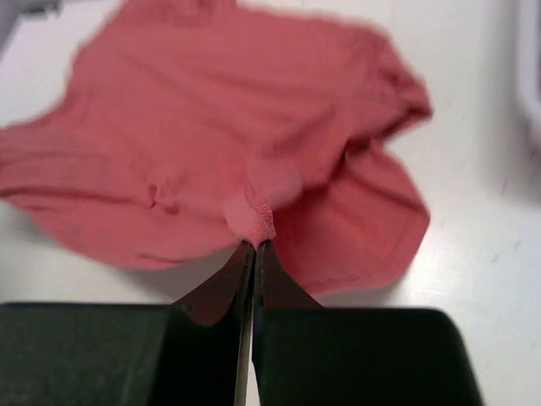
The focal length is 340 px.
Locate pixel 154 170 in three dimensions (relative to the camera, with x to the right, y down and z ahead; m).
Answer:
(-0.149, -0.042, 0.435)

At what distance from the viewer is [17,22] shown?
29.65 inches

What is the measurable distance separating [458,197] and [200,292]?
317mm

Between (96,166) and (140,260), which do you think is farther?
(96,166)

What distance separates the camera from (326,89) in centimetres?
40.4

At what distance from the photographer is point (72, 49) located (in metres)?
0.65

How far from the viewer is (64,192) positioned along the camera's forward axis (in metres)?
0.43

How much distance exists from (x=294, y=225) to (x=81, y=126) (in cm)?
38.4

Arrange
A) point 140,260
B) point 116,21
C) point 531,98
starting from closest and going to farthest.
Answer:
point 531,98 → point 140,260 → point 116,21

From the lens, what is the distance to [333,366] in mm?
30

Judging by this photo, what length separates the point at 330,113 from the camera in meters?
0.38

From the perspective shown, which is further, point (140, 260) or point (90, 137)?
point (90, 137)

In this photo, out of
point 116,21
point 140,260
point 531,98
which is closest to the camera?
point 531,98

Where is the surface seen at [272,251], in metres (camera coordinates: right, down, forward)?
(0.001, 0.018, 0.127)

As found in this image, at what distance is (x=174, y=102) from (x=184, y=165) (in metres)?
0.11

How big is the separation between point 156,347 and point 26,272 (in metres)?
0.57

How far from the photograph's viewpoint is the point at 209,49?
1.643ft

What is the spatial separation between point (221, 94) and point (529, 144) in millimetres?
355

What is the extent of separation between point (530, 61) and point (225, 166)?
0.30 meters

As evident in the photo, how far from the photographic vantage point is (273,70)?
1.461 ft

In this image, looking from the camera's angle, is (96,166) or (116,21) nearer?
(96,166)

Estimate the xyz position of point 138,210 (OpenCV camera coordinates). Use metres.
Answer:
(-0.160, 0.009, 0.410)

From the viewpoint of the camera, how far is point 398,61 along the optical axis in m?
0.39
